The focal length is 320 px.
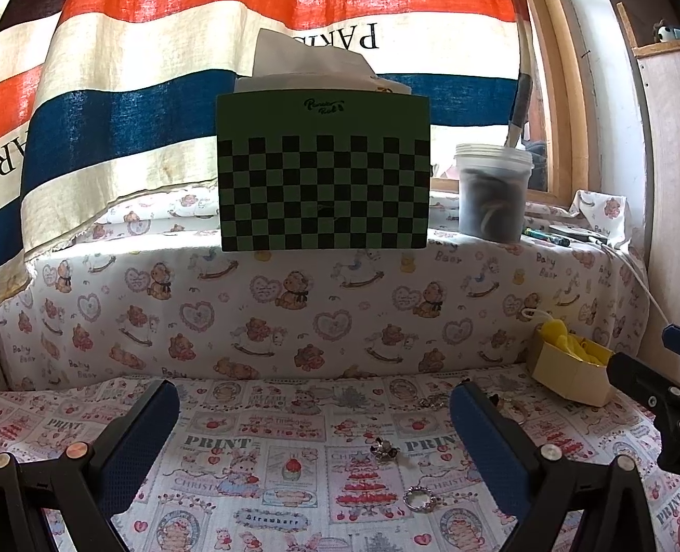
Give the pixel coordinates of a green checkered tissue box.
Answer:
[325, 172]

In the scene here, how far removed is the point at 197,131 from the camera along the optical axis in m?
0.24

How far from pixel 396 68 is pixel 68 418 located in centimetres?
51.7

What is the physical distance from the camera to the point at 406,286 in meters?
0.30

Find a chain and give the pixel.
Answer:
(434, 401)

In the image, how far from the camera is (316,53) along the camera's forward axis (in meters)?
0.26

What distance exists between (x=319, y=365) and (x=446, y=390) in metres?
0.13

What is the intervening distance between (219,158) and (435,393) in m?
0.29

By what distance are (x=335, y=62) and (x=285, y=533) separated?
15.14 inches

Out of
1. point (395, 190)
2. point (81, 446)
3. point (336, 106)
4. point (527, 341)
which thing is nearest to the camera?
point (81, 446)

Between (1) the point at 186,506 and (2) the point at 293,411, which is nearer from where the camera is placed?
(1) the point at 186,506

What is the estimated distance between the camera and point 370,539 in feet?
0.46

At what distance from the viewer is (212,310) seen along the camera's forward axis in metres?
0.28

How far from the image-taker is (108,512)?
0.04 m

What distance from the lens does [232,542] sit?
127 mm

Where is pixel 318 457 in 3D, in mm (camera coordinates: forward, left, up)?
(209, 14, -134)

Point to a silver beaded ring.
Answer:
(419, 497)

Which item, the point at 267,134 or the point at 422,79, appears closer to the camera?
the point at 267,134

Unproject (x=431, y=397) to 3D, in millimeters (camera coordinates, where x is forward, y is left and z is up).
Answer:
(285, -91, -116)

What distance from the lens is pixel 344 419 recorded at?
0.842 feet

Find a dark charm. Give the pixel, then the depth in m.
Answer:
[383,448], 0.219 m
